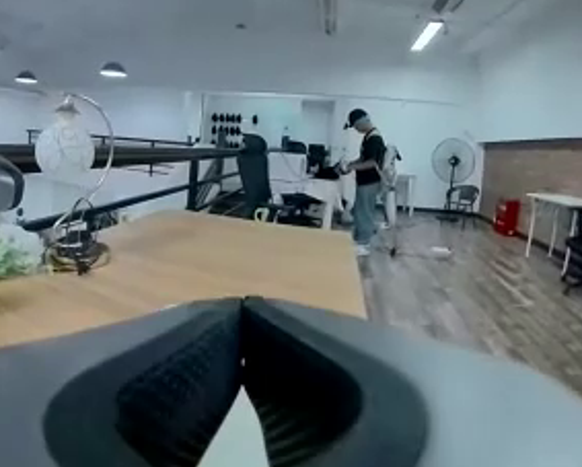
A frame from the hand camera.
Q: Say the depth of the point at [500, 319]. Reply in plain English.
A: The camera is separated from the point at [500, 319] by 2.28 metres.
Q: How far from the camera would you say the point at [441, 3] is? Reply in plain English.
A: From the lens, the point at [441, 3] is about 2.84 metres away.
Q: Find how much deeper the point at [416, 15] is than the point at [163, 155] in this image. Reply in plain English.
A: Seen from the camera, the point at [416, 15] lies further off than the point at [163, 155] by about 2.86 metres.
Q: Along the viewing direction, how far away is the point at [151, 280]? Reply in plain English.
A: The point at [151, 280] appears at a camera distance of 0.69 metres.
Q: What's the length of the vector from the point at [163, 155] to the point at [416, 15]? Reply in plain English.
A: The distance of the point at [163, 155] from the point at [416, 15] is about 5.19 metres.
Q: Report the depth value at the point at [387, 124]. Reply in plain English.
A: The distance from the camera to the point at [387, 124] is 5.85 metres.
